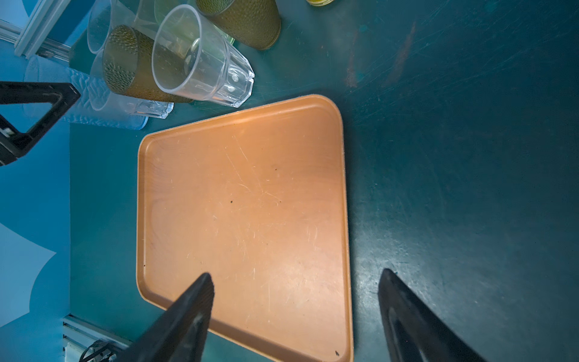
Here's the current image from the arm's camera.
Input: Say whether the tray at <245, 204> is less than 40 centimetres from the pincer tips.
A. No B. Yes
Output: B. Yes
